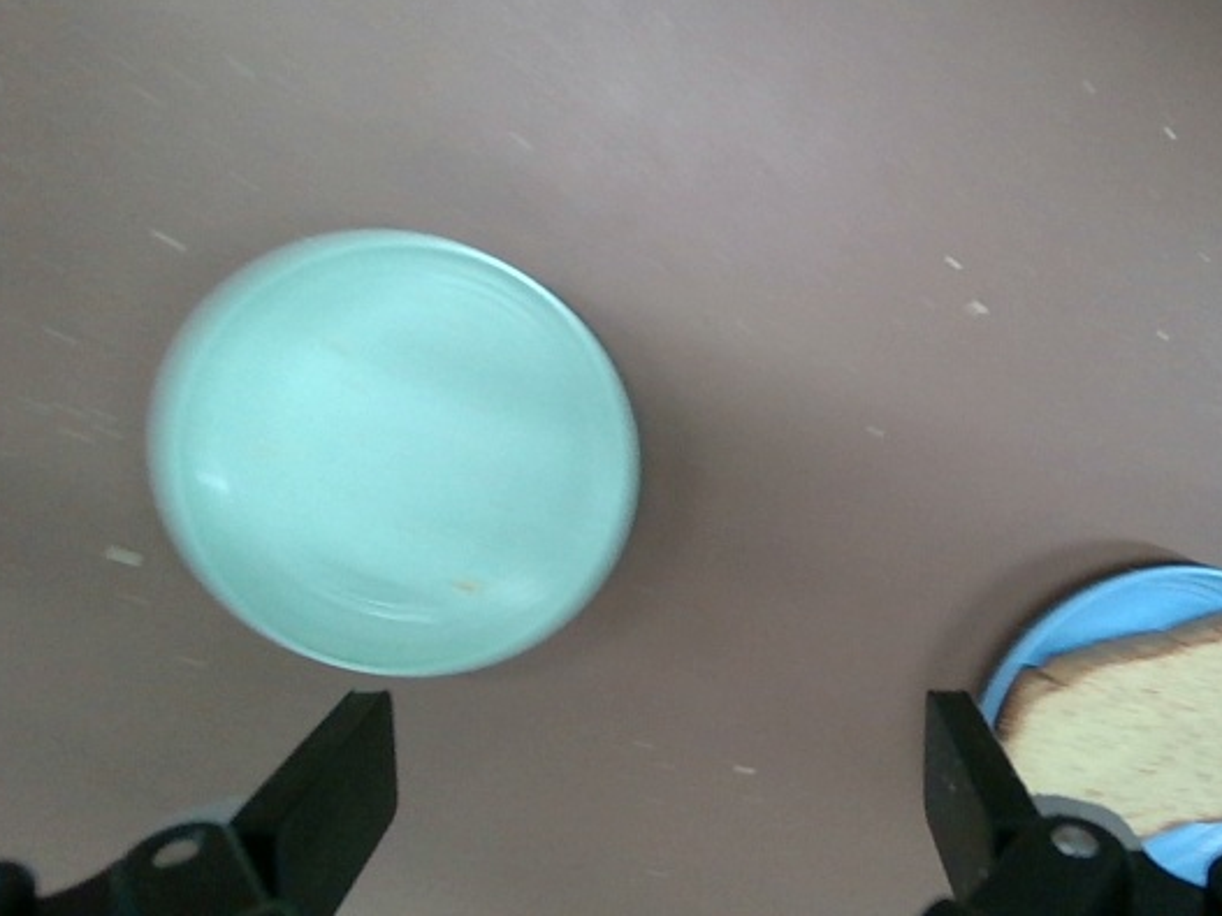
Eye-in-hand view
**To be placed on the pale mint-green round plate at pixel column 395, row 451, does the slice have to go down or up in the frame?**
up

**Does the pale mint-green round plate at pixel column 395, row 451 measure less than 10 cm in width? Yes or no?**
no

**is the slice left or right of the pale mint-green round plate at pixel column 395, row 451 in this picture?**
right

